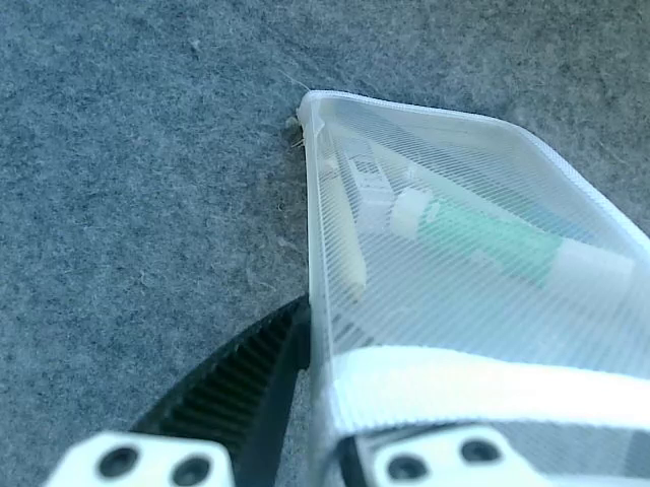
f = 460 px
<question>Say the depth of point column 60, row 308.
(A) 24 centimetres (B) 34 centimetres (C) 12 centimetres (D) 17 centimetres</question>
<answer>(A)</answer>
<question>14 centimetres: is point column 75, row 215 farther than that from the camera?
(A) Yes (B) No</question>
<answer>(A)</answer>
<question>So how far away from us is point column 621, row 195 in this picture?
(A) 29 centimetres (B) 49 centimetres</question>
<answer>(A)</answer>
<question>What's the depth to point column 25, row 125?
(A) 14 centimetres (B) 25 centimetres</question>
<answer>(B)</answer>
